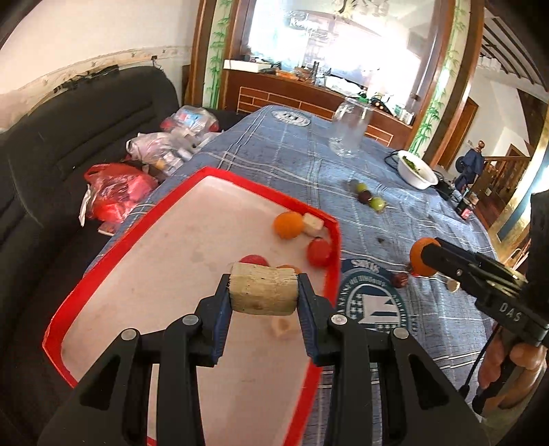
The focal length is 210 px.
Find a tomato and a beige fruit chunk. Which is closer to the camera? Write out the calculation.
Tomato: pixel (318, 252), depth ~ 22.4 cm
Beige fruit chunk: pixel (263, 292), depth ~ 10.2 cm
Compare the depths: 10.2 < 22.4
Closer: beige fruit chunk
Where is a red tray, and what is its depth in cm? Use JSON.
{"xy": [113, 250], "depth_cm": 15.5}
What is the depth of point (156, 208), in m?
0.206
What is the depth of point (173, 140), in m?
0.731
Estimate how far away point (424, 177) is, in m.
0.485
